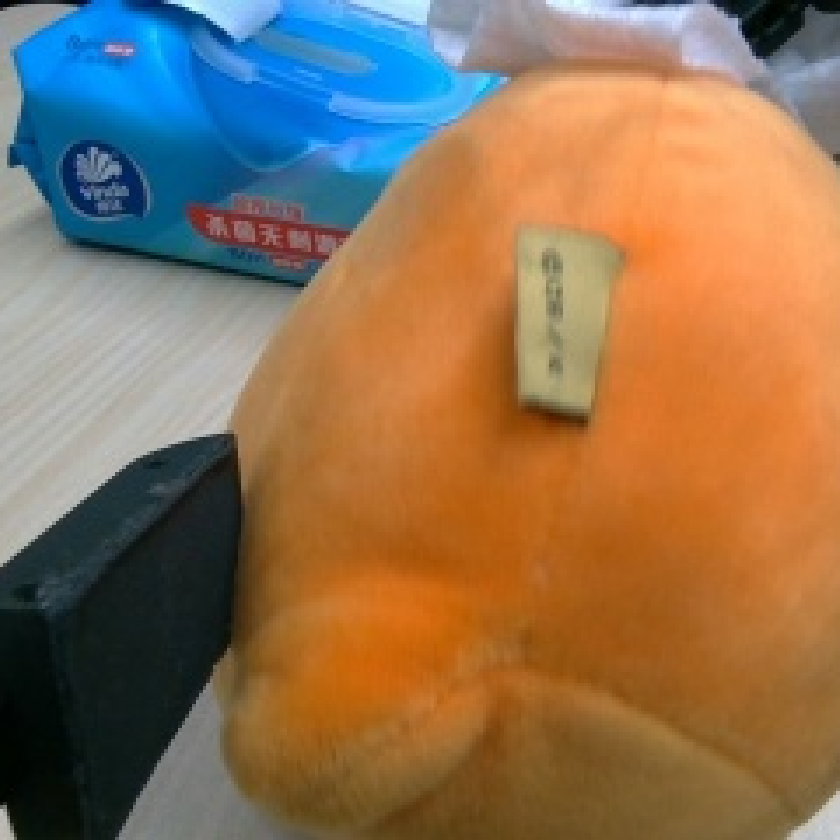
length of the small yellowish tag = 0.7 inches
